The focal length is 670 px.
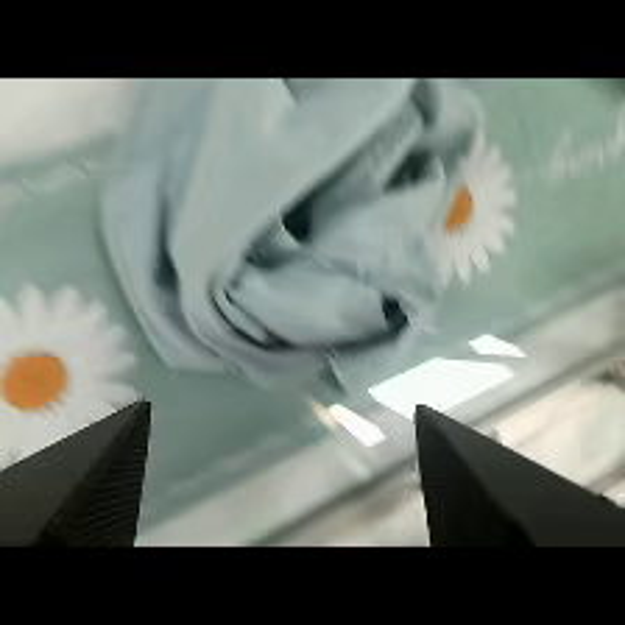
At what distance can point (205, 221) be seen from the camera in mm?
426

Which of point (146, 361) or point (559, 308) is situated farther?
point (559, 308)

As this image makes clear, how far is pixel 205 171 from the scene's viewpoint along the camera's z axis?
42.3 centimetres

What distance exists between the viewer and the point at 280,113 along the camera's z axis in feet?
1.440

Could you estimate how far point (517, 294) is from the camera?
1.771 feet

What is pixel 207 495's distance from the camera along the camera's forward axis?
45.2 centimetres

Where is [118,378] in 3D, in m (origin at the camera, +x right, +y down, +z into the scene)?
(-0.107, 0.034, 0.414)

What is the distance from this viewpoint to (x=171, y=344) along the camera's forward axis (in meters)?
0.425

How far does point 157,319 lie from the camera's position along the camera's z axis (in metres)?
0.420

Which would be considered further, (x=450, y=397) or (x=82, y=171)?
(x=450, y=397)

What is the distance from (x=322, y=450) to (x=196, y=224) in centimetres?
18.6

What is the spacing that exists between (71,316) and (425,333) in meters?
0.257

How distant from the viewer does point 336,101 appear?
454 mm

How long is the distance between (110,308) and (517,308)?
322 millimetres

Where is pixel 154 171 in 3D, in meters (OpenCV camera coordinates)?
(-0.083, -0.093, 0.410)

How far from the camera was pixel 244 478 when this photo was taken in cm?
46.2

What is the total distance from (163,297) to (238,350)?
62 millimetres

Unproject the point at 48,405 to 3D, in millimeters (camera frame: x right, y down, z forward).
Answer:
(-144, 49, 399)

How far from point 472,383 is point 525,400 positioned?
0.060m

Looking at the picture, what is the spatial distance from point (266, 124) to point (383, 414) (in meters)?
0.226
